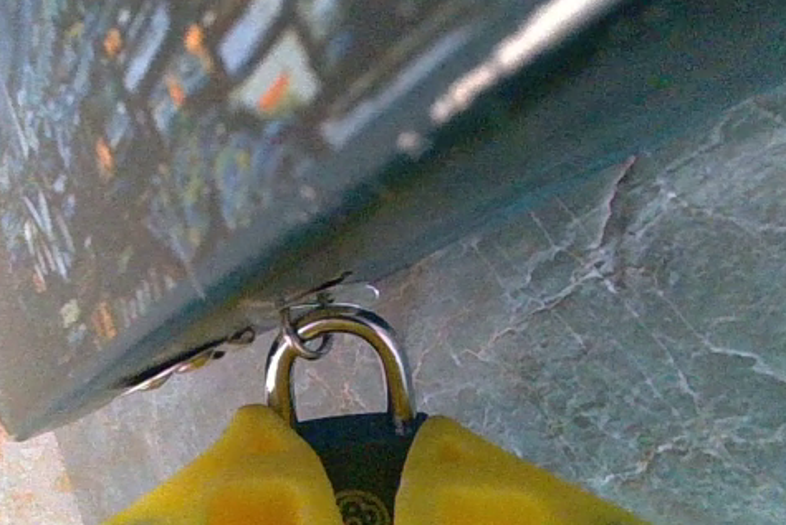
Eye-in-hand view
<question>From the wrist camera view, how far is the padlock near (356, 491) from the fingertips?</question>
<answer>~2.4 cm</answer>
